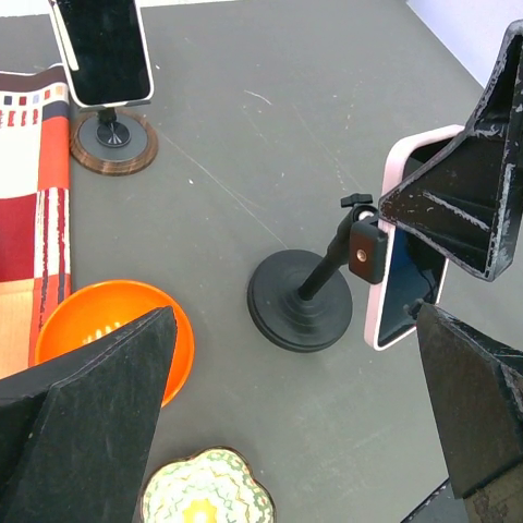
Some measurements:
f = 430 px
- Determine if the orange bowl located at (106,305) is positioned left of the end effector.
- yes
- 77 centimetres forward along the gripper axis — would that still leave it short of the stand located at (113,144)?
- no
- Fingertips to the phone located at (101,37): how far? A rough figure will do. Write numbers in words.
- thirty-six centimetres
